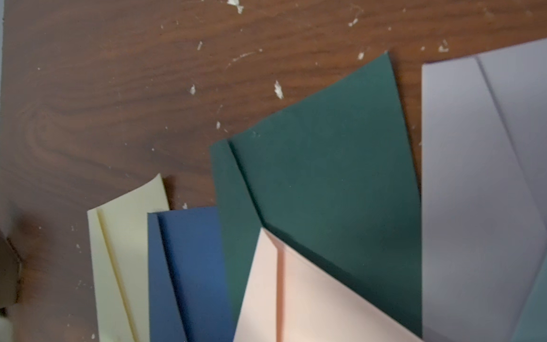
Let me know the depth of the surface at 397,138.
approx. 12.4 centimetres
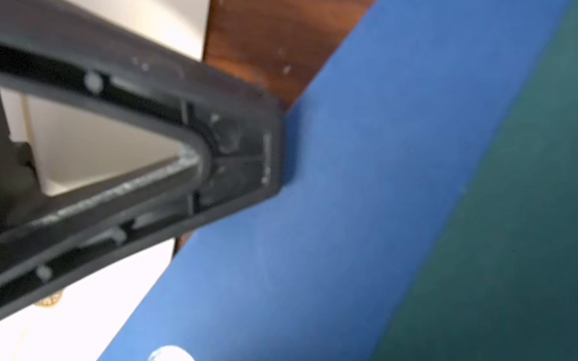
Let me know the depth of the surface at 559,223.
approx. 8.6 centimetres
